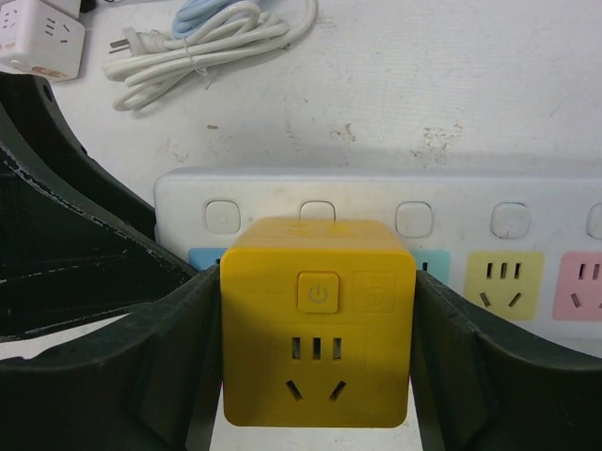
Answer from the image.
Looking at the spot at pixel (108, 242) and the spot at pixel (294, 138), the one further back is the spot at pixel (294, 138).
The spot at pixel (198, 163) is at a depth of 366 millimetres.
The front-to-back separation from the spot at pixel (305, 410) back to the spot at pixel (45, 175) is 31 millimetres.
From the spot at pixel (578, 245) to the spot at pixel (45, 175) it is 212 millimetres.
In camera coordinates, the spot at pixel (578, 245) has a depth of 160 millimetres.
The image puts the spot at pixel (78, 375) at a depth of 57 millimetres.
